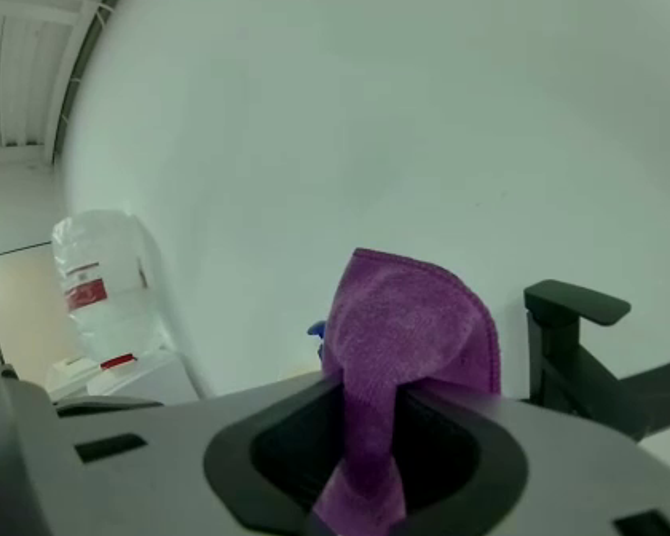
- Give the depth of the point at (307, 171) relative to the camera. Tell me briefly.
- Its depth is about 32.8 centimetres.
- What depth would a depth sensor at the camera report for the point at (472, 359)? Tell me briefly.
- Roughly 9.5 centimetres from the viewpoint.
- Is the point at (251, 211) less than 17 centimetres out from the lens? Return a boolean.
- false
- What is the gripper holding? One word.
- Cloth
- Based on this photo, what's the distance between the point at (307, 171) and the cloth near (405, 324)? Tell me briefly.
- Roughly 29.2 centimetres.
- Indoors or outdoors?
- Indoors, by a pale wall
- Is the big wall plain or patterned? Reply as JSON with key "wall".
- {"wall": "plain"}
